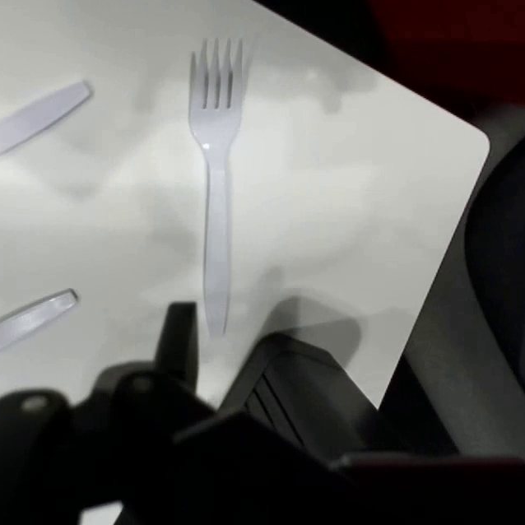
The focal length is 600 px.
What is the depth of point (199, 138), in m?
0.301
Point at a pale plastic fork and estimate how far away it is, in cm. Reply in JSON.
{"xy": [216, 85], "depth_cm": 29.4}
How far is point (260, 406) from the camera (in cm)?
31.4
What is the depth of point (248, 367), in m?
0.344
